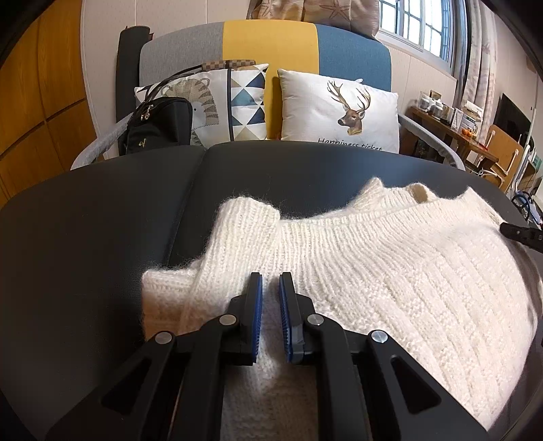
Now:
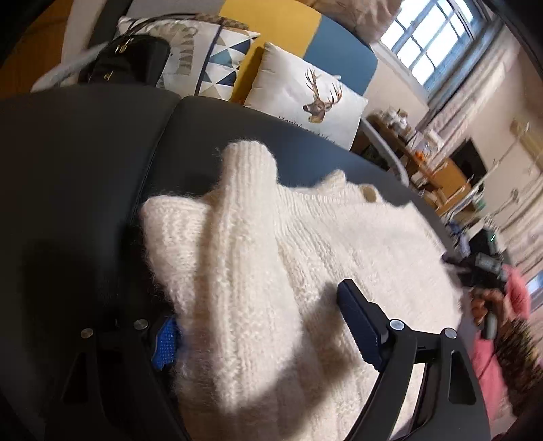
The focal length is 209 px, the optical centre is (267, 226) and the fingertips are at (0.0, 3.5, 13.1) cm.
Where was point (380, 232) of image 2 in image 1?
[431, 237]
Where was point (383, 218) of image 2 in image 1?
[437, 217]
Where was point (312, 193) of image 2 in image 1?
[344, 214]
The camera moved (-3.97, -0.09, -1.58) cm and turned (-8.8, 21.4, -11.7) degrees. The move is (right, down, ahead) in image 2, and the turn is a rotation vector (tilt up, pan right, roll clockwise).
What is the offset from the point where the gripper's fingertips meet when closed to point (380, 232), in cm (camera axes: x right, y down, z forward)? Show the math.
Match in image 1: (431, 237)
Lens distortion: too large to triangulate
Depth by eye: about 20.7 cm
Right of the camera: about 12.5 cm
Down from the camera: about 0.8 cm
From the fingertips = (right, down, depth) - fingertips = (12.5, 0.8, 20.7) - (0.0, 3.5, 13.1) = (12.5, -2.7, 7.6) cm
Between the fingers? no
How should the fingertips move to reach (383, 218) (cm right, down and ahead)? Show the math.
Match in image 1: (437, 217)
Lens distortion: too large to triangulate
Depth by eye: about 23.5 cm
Right of the camera: about 14.7 cm
Down from the camera: about -0.9 cm
From the fingertips = (right, down, depth) - fingertips = (14.7, -0.9, 23.5) - (0.0, 3.5, 13.1) = (14.7, -4.4, 10.4) cm
Between the fingers? no
